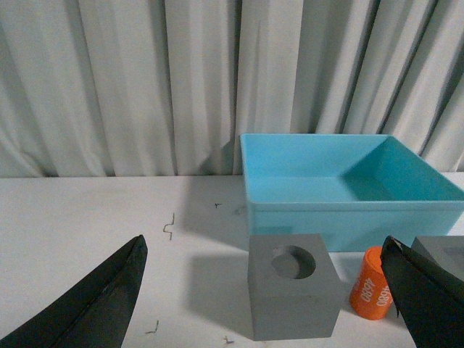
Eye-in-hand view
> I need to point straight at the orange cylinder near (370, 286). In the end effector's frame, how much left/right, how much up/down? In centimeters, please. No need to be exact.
Right: 15 cm; down: 20 cm.
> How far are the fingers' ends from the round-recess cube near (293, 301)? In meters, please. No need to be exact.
0.22 m.
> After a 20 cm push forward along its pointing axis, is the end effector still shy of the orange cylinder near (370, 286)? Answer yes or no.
No.
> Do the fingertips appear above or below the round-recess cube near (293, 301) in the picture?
Above.
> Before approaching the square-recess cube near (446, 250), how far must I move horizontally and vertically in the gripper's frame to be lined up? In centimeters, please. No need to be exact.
Right: 24 cm; down: 17 cm.
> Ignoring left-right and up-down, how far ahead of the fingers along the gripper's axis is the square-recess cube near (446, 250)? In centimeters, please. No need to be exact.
17 cm.
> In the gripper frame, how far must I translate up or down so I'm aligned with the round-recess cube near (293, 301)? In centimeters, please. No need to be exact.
Down: 19 cm.
